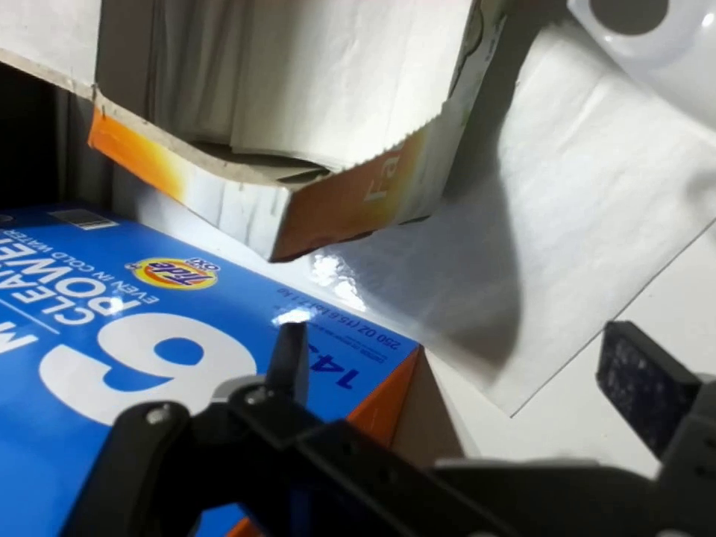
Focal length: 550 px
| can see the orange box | Yes. |
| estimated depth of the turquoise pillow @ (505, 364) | Not in view. |
